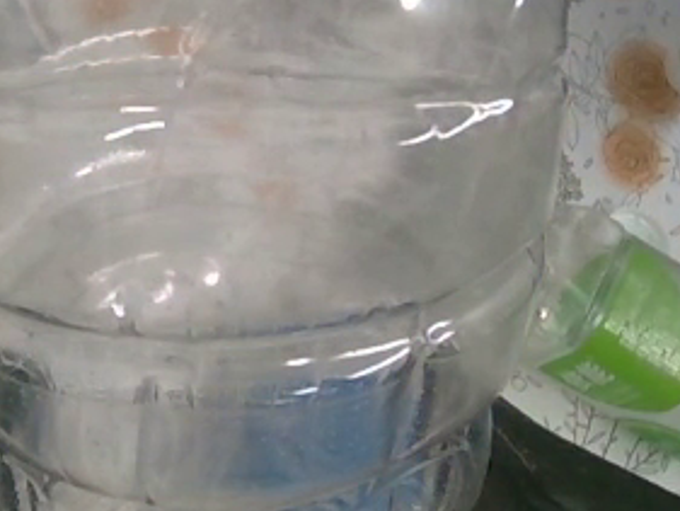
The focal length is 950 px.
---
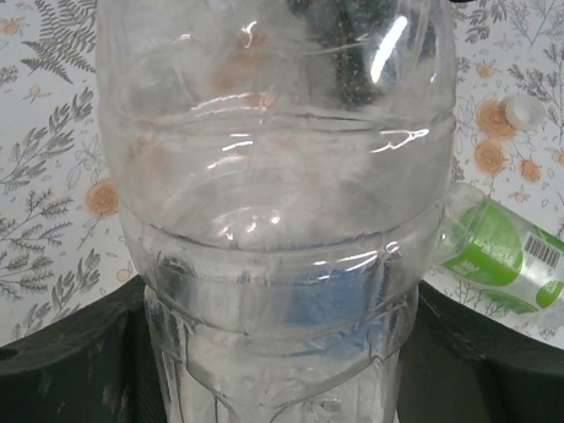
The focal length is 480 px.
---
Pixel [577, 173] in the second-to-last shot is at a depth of 438 mm.
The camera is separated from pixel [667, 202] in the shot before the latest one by 445 mm.
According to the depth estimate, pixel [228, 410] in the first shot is 72 mm from the camera.
